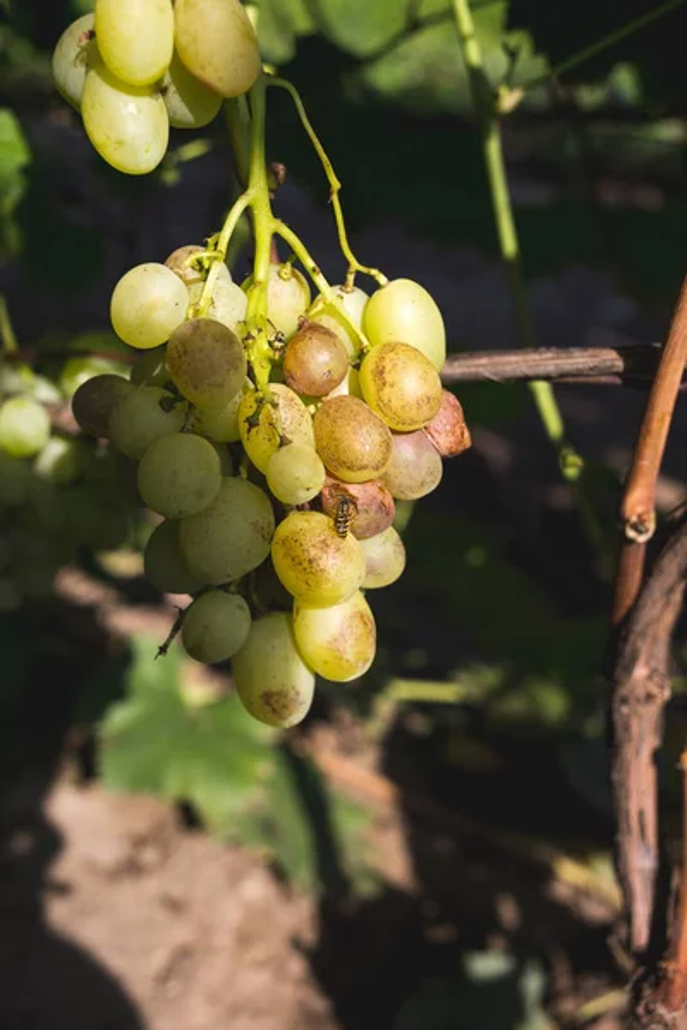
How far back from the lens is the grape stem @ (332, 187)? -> 35.4 cm
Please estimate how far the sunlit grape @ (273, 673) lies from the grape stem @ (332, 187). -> 11.2 cm
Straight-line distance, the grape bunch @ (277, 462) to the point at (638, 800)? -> 16.1 cm
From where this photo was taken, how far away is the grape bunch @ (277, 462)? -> 34.5 cm
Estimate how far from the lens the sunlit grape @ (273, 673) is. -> 37.2 cm
